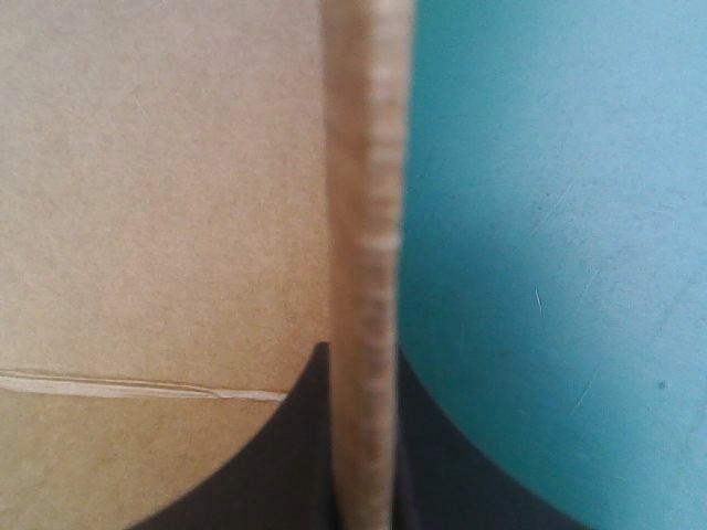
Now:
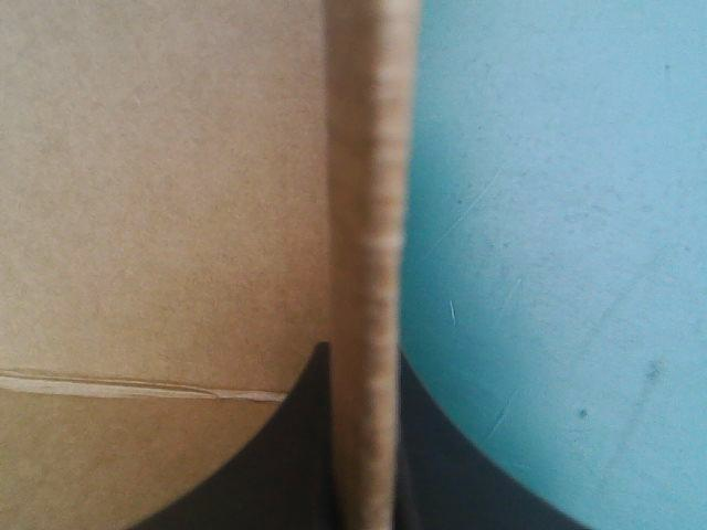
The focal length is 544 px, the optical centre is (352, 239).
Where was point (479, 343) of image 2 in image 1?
[564, 326]
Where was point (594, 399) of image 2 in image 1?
[672, 371]
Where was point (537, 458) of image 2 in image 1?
[622, 425]
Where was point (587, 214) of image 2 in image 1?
[654, 212]
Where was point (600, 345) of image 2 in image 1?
[674, 323]
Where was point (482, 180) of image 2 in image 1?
[558, 189]
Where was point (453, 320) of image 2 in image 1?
[539, 307]
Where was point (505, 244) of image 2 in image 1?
[582, 241]
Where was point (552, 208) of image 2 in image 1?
[622, 208]
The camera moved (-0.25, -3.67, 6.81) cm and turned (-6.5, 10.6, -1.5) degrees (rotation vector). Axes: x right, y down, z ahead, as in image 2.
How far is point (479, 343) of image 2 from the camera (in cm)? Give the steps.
Same point in image 1: (564, 326)
Lens distortion: small
Corrected for the turn = (564, 326) rotated by (6.5, -10.6, 1.5) degrees = (452, 264)
Disparity in y = 264 - 343 = -79 px
Pixels from centre = 264 - 239 = 25 px
Depth = (focal length * move down - pixels from centre * move ahead) / disparity = (544 * (-3.67) - 25 * 6.81) / (-79) = (-1996.48 - 170.25) / (-79) = -2166.73 / (-79) = 27.4 cm
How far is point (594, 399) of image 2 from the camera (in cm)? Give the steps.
Same point in image 1: (672, 371)
Lens distortion: small
Corrected for the turn = (672, 371) rotated by (6.5, -10.6, 1.5) degrees = (541, 305)
Disparity in y = 305 - 399 = -94 px
Pixels from centre = 305 - 239 = 66 px
Depth = (focal length * move down - pixels from centre * move ahead) / disparity = (544 * (-3.67) - 66 * 6.81) / (-94) = (-1996.48 - 449.46) / (-94) = -2445.94 / (-94) = 26.0 cm
